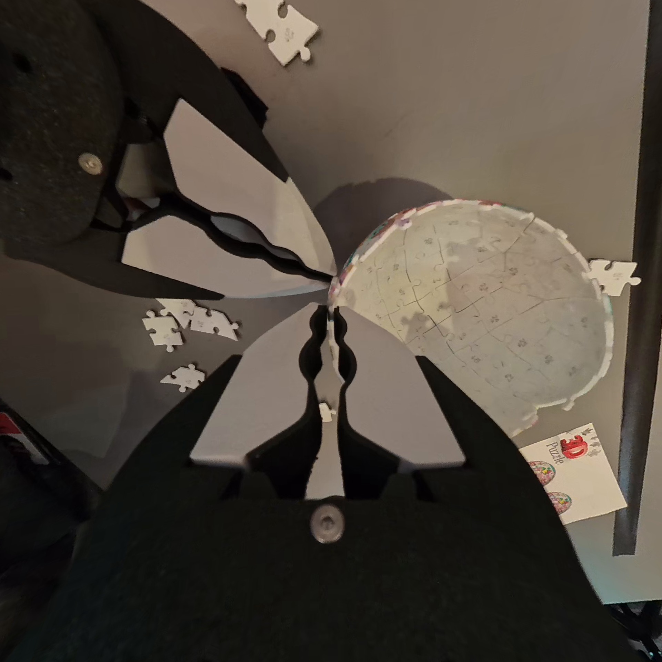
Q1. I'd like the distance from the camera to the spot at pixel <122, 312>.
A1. 238mm

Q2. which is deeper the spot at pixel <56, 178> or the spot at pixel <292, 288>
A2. the spot at pixel <292, 288>

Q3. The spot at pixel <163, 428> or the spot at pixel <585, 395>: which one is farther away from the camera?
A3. the spot at pixel <585, 395>

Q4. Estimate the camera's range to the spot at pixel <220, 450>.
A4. 64mm

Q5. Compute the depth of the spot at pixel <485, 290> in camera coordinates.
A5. 191mm

